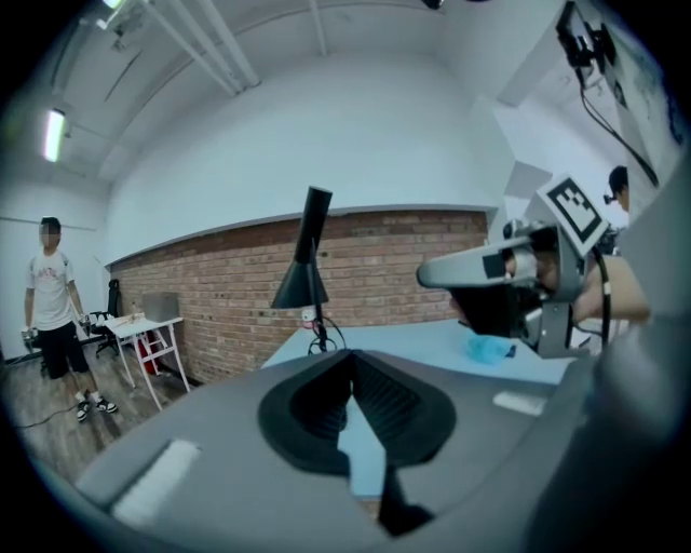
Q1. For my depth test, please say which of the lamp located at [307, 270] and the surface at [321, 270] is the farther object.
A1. The surface at [321, 270]

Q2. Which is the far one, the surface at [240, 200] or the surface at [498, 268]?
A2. The surface at [240, 200]

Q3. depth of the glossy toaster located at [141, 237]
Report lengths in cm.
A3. I don't see the glossy toaster anywhere in the frame.

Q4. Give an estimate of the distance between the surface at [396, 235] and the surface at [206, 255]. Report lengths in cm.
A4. 138.1cm

